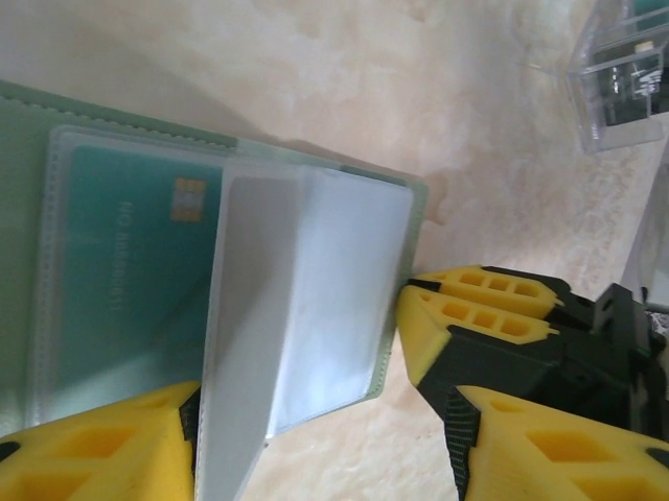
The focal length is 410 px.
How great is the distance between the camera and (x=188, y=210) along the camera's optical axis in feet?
0.358

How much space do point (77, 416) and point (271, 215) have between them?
0.233ft

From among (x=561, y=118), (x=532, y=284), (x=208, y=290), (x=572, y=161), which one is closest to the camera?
(x=208, y=290)

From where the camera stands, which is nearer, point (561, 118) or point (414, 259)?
point (414, 259)

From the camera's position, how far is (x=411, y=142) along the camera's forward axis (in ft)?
0.572

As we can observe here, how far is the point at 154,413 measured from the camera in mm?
74

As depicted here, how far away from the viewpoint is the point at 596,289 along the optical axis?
1.687 ft

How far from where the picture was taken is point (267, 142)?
0.410 feet

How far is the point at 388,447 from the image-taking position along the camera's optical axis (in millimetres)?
235

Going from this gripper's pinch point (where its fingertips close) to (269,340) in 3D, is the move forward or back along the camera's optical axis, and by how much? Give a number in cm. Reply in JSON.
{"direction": "forward", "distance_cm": 4.1}

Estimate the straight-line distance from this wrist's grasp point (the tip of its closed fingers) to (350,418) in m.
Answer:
0.115

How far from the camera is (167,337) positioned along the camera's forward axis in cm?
11.4

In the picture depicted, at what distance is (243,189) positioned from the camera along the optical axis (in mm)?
114

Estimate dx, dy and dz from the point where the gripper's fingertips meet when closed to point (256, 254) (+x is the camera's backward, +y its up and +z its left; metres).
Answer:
(-0.027, 0.034, 0.022)

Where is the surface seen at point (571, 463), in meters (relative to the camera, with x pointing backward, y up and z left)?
(-0.060, -0.031, -0.036)

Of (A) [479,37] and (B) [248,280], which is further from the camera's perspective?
(A) [479,37]

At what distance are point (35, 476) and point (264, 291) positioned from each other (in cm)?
7.5

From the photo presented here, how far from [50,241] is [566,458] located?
112 mm

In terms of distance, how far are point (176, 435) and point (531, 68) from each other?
0.835 feet

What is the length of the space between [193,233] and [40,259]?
0.117 ft

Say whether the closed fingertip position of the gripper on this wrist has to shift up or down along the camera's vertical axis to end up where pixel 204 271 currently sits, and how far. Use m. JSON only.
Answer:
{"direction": "up", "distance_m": 0.029}

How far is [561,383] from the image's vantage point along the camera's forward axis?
144 mm

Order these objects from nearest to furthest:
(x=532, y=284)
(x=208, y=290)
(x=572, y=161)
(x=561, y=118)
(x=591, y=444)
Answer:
(x=591, y=444)
(x=208, y=290)
(x=532, y=284)
(x=561, y=118)
(x=572, y=161)

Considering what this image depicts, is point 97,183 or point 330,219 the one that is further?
point 330,219

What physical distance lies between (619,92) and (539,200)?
97mm

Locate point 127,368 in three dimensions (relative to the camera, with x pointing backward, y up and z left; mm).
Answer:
(-108, -31, 53)

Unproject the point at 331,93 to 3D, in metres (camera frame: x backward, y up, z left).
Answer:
(-0.137, 0.054, -0.001)
